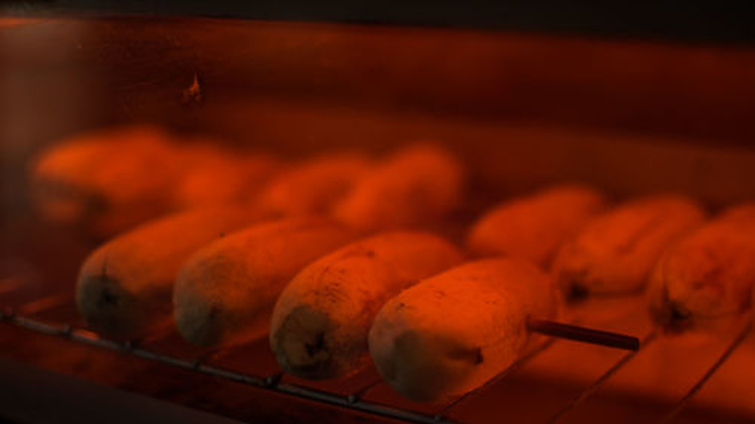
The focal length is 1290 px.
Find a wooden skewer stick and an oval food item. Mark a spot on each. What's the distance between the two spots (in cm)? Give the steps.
Wooden skewer stick: pixel (585, 334), depth: about 53.3 cm
Oval food item: pixel (349, 301), depth: about 54.3 cm
Gap across the image: about 9.8 cm
Depth gap = 54.3 - 53.3 = 1.0 cm
Distance = sqrt(gap across the image^2 + depth gap^2) = sqrt(9.8^2 + 1.0^2) = 9.9 cm
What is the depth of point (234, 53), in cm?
55.6
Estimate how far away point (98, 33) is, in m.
0.55
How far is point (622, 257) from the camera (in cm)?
61.7
